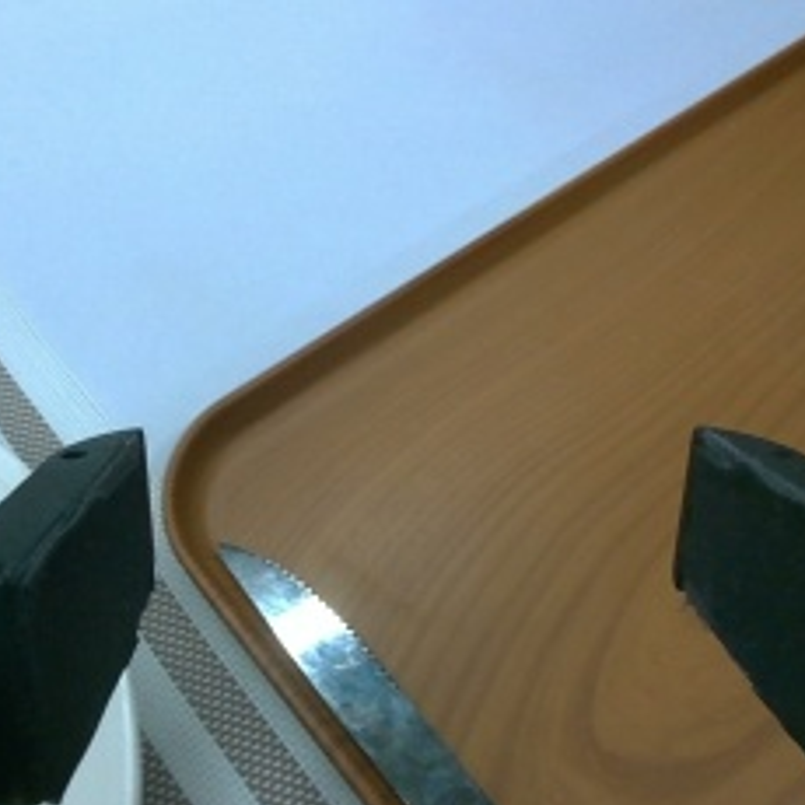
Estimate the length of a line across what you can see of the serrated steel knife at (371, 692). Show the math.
Actual size ≈ 1.4 cm
Edges: (340, 716), (390, 678)
Apparent size = √((390 - 340)² + (716 - 678)²) = 63 px
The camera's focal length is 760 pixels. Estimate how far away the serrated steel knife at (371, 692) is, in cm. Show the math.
Distance from the camera = focal length × actual size / apparent size = 760 × 1.4 / 63 = 16.9 cm
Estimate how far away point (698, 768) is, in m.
0.16
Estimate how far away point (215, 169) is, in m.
0.27
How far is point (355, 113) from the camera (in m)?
0.29
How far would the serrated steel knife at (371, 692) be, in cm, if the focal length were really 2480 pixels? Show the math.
Distance from the camera = focal length × actual size / apparent size = 2480 × 1.4 / 63 = 55.1 cm
